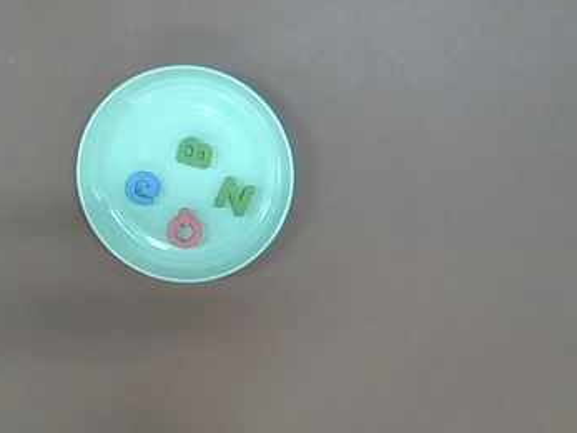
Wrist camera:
From the lens, point <233, 79> is about 57.2cm away.
The depth of point <135, 42> is 58.7cm.
The z-distance from the camera to point <418, 187> is 61.7cm.
Looking through the camera, point <478, 315> is about 64.0cm away.
The distance between the lens and point <85, 307> is 63.0cm.
The camera sees point <531, 134> at a depth of 61.0cm.
The scene depth at point <454, 152> is 61.1cm.
